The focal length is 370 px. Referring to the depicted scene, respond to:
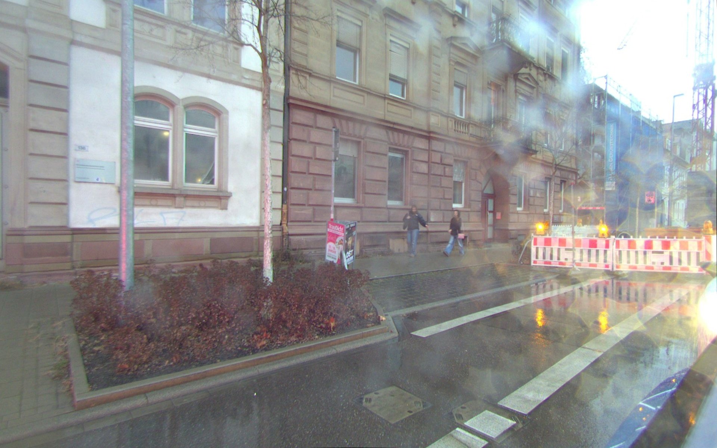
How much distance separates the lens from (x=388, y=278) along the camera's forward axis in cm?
867

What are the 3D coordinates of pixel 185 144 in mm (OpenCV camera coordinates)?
(-3919, -1680, 8614)

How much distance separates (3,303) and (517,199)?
60.6ft

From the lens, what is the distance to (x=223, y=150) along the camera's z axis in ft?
29.7

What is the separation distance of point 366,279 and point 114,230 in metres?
5.34

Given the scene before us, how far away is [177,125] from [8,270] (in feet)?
13.2

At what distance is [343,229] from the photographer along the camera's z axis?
25.5ft

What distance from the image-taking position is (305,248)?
34.1 feet

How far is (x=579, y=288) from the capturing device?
11.0 metres

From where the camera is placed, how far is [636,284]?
10.5m

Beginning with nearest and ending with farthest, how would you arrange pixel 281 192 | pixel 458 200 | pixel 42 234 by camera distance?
1. pixel 42 234
2. pixel 281 192
3. pixel 458 200

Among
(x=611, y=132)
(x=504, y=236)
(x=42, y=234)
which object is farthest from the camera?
(x=611, y=132)

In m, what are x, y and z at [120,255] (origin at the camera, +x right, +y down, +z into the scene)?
(-4.83, 0.72, 7.66)

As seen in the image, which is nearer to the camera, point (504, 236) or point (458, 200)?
point (458, 200)

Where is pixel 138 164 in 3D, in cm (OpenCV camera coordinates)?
(-467, -116, 806)

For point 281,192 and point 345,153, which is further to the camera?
point 345,153

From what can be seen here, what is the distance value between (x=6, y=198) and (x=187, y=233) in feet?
10.4

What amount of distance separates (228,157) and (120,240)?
9.72 feet

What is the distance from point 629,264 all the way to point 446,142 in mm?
7060

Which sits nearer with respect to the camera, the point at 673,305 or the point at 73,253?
the point at 73,253

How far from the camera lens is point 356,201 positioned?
39.1ft

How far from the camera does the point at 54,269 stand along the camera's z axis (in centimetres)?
692

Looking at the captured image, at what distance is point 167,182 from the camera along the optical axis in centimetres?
845
